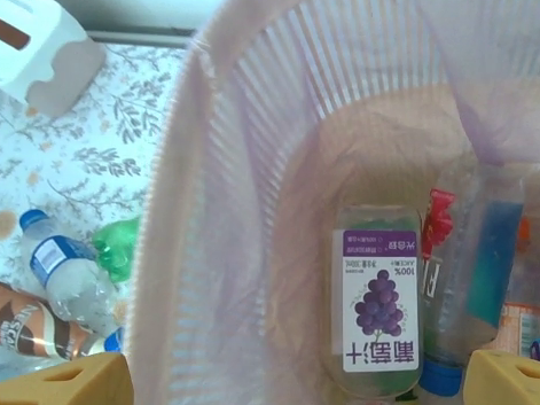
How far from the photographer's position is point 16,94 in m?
0.555

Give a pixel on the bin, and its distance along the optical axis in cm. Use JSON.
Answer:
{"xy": [228, 200], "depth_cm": 19.1}

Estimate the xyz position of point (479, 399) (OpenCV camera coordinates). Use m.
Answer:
(0.041, 0.039, 0.085)

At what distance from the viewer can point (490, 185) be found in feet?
1.010

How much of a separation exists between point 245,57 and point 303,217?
4.70 inches

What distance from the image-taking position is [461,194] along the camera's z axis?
0.307 meters

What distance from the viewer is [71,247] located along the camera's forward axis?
19.38 inches

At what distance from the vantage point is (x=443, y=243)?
0.302 metres

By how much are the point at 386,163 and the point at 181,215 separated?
7.65 inches

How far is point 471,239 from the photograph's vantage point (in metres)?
0.297

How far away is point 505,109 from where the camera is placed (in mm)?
263

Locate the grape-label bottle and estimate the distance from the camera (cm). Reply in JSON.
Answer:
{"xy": [374, 313], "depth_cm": 29.3}

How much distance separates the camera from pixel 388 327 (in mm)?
294

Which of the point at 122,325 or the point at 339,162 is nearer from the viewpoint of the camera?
the point at 339,162

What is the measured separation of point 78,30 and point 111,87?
76 millimetres

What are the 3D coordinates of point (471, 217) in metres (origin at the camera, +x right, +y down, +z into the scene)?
(0.138, 0.010, 0.300)

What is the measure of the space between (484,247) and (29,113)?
0.606m

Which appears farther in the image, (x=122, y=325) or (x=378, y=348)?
(x=122, y=325)

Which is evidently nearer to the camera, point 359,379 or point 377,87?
point 377,87
